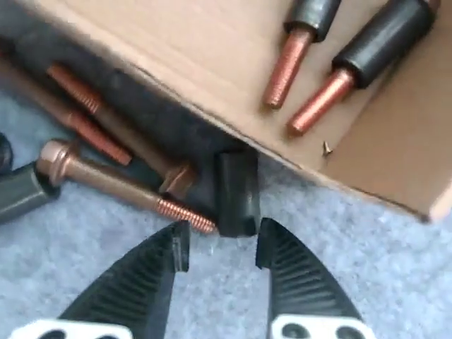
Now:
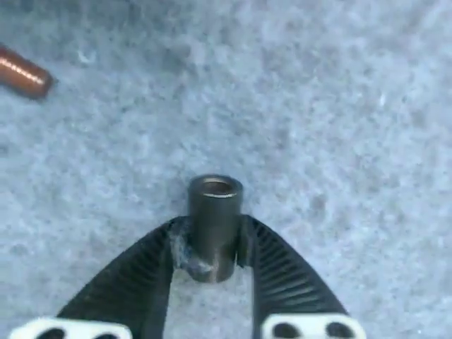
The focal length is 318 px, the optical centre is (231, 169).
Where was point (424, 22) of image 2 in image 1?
[440, 280]
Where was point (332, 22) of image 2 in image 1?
[385, 267]
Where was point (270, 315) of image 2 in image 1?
on the gripper
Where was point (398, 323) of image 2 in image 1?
out of view
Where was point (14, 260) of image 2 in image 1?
out of view
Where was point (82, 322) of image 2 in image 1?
on the gripper
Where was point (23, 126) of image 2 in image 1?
hidden
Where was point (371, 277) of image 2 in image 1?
out of view
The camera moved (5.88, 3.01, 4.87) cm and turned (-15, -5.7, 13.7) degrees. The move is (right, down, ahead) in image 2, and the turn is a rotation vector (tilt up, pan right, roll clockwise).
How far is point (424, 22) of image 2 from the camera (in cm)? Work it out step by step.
Match in image 1: (440, 280)
Lens distortion: small
Without the rotation = (440, 280) rotated by (15, 5.7, -13.7) degrees = (491, 141)
Disparity in y = 141 − 22 = 119 px
Pixels from centre = 141 − 169 = -28 px
Depth = (focal length × move down − pixels from centre × move ahead) ÷ disparity = (318 × 3.01 − (-28) × 4.87) ÷ 119 = (957.18 − (-136.36)) ÷ 119 = 1093.54 ÷ 119 = 9.2 cm
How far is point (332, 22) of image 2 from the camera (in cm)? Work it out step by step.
Match in image 1: (385, 267)
Lens distortion: small
Without the rotation = (385, 267) rotated by (15, 5.7, -13.7) degrees = (430, 141)
Disparity in y = 141 − 22 = 119 px
Pixels from centre = 141 − 169 = -28 px
Depth = (focal length × move down − pixels from centre × move ahead) ÷ disparity = (318 × 3.01 − (-28) × 4.87) ÷ 119 = (957.18 − (-136.36)) ÷ 119 = 1093.54 ÷ 119 = 9.2 cm
